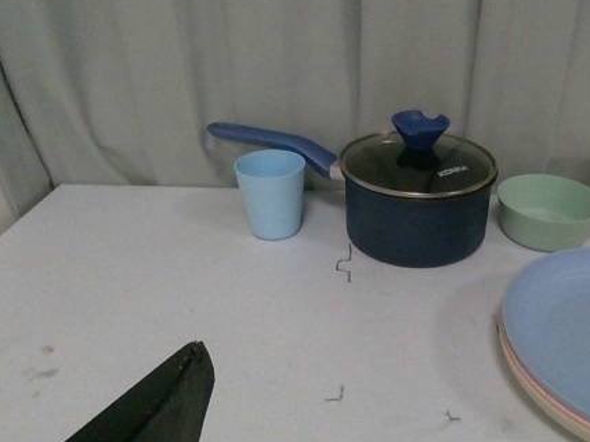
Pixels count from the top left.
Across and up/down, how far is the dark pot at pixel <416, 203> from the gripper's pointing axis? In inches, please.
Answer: 1.3 in to the right and 6.8 in down
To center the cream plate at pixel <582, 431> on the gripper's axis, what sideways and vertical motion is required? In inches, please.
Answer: 5.3 in to the right and 9.4 in down
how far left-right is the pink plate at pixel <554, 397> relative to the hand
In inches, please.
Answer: 4.7 in to the right
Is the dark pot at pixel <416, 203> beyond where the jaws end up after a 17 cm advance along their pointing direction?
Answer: yes
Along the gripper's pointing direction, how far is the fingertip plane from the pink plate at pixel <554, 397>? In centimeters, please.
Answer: about 20.1 cm
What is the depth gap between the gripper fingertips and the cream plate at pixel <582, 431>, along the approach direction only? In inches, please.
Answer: about 7.1 in
